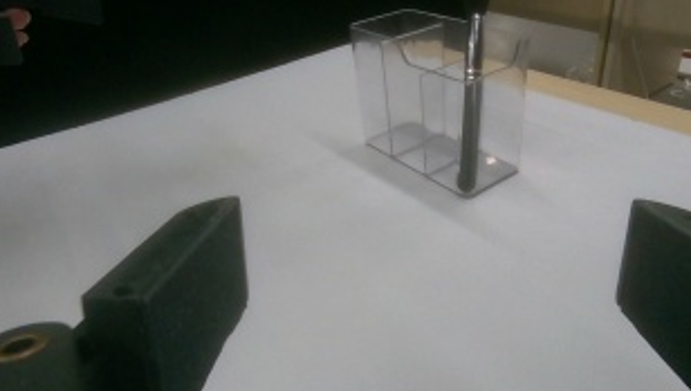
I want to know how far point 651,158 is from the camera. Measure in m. About 0.352 m.
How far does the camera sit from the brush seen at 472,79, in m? Roughly 0.292 m from the viewpoint.
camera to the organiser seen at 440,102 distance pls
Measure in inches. The depth is 12.4 in.
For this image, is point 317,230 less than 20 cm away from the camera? No.
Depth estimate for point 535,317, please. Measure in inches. Close to 9.6 in.
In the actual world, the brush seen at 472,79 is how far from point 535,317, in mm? Straight line: 144 mm.
